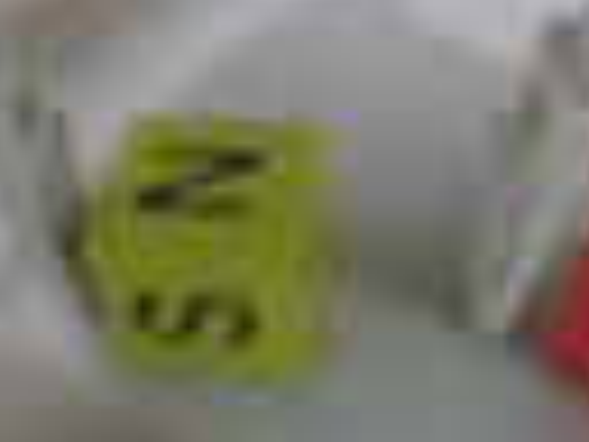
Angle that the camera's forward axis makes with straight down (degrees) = 41
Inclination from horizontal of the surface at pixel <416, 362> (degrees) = 0
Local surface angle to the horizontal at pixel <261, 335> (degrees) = 84
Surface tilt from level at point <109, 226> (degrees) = 5
